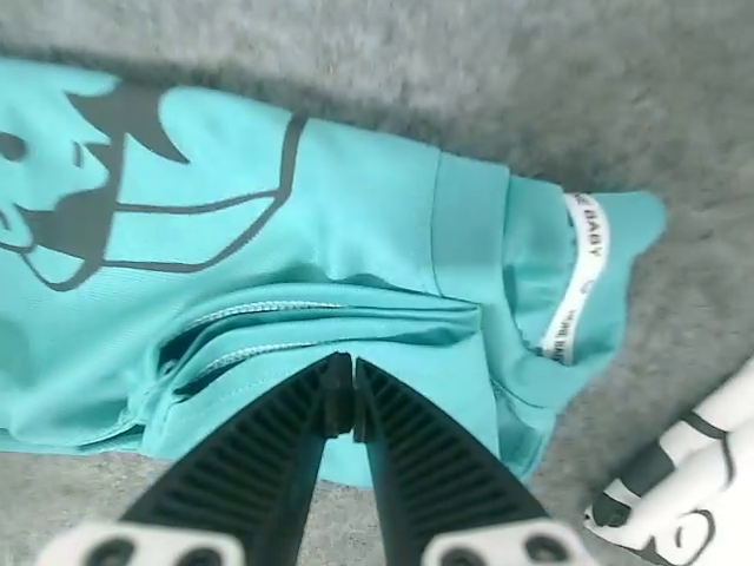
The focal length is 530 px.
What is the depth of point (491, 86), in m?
0.153
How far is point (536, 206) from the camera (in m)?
0.149
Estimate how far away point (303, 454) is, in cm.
9.9
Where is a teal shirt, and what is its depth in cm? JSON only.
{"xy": [203, 241], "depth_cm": 15.3}
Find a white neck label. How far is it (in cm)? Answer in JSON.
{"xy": [587, 215], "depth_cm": 14.7}
